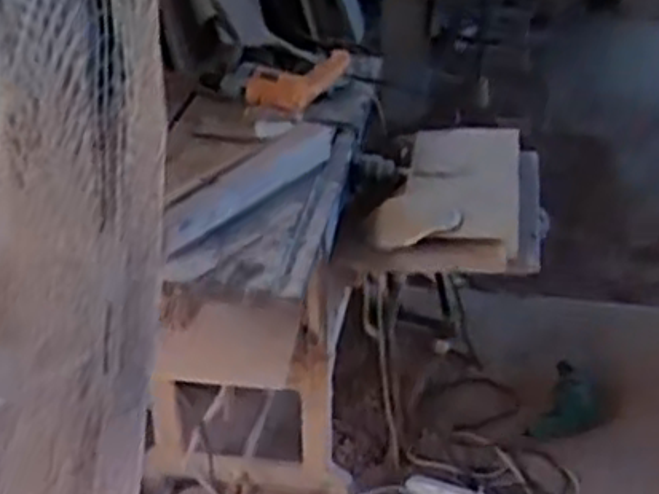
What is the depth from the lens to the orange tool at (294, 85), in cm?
165.2
